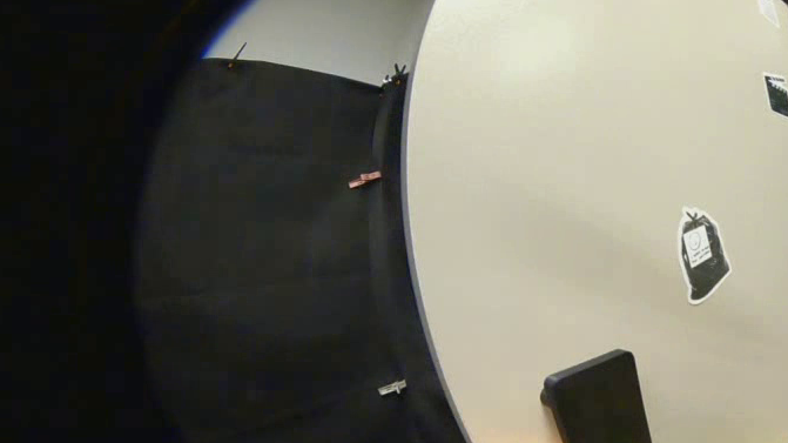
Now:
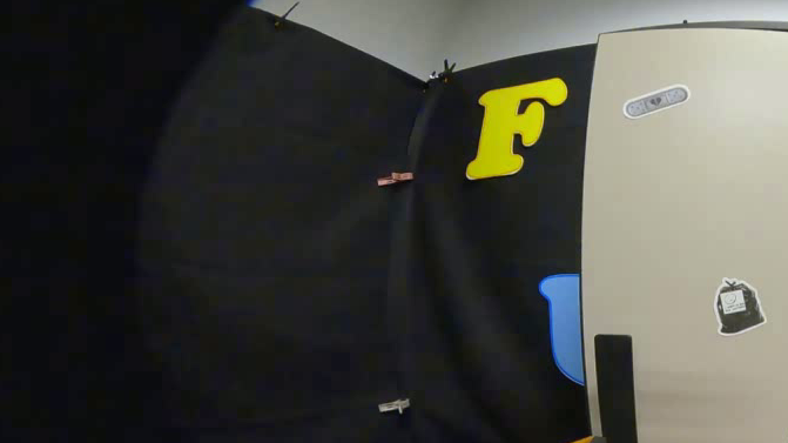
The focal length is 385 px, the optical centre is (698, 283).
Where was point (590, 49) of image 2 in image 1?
hidden
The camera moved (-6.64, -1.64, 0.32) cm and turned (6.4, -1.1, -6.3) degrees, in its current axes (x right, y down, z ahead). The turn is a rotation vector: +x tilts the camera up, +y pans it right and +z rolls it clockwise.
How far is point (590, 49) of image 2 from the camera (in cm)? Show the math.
Same point in image 1: hidden, so can't triangulate
Depth by eye ≈ 90.0 cm
